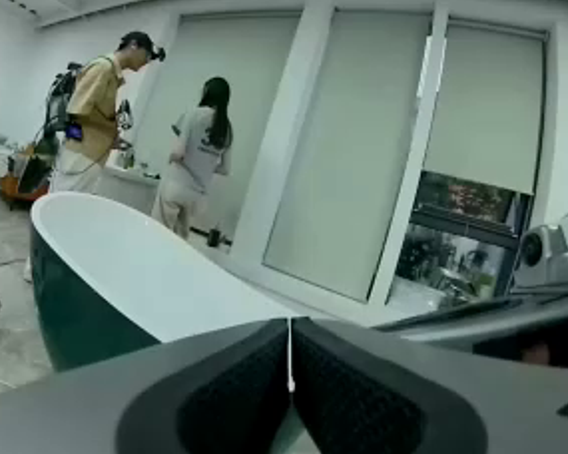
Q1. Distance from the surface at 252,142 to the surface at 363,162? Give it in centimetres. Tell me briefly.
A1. Straight-line distance, the surface at 363,162 to the surface at 252,142: 91.4 centimetres.

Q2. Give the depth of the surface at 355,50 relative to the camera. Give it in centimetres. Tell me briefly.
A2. The camera is separated from the surface at 355,50 by 199.5 centimetres.

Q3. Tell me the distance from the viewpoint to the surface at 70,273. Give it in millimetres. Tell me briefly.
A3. The distance between the lens and the surface at 70,273 is 781 millimetres.

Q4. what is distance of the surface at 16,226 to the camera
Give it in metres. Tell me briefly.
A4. In camera coordinates, the surface at 16,226 has a depth of 2.280 metres.

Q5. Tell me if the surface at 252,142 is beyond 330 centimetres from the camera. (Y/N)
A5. N

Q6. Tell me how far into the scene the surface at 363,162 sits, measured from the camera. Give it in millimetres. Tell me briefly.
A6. The distance from the camera to the surface at 363,162 is 1977 millimetres.

